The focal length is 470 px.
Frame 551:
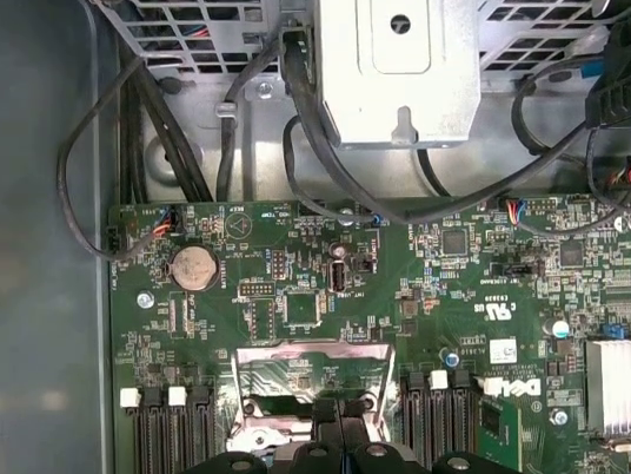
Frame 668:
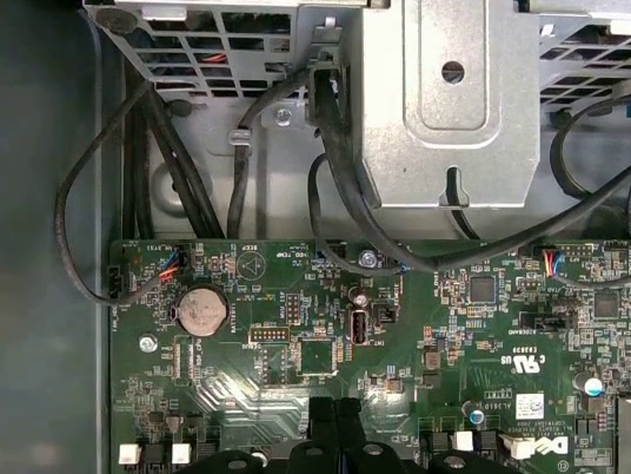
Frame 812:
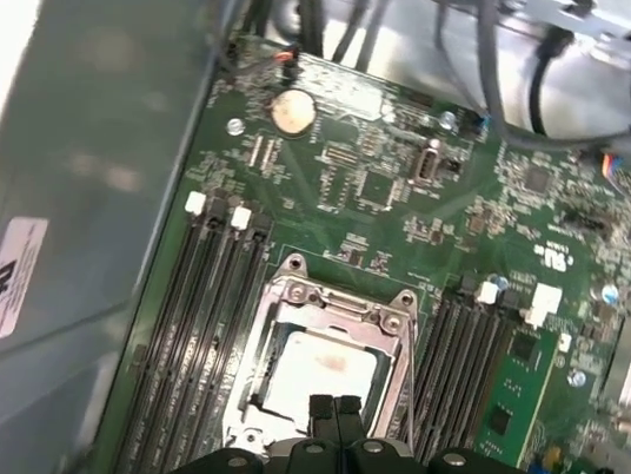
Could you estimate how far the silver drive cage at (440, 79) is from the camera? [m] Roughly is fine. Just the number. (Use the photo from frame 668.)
0.12

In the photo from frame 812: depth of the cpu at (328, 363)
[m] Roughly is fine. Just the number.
0.21

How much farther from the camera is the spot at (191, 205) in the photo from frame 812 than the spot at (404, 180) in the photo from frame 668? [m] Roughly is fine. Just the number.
0.08

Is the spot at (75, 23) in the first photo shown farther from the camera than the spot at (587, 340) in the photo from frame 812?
no

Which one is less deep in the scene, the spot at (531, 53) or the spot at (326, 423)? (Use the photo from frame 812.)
spot at (326, 423)

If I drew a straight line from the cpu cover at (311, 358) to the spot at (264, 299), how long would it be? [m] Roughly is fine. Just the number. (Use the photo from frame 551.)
0.04

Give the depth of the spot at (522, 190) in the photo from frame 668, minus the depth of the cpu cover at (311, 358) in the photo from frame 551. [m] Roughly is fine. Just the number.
-0.09

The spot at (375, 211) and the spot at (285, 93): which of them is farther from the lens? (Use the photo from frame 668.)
spot at (375, 211)

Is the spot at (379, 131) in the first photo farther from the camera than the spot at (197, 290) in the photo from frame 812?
no

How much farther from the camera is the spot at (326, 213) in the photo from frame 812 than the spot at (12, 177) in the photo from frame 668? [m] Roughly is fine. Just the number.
0.09

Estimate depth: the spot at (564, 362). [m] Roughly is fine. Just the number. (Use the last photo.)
0.23

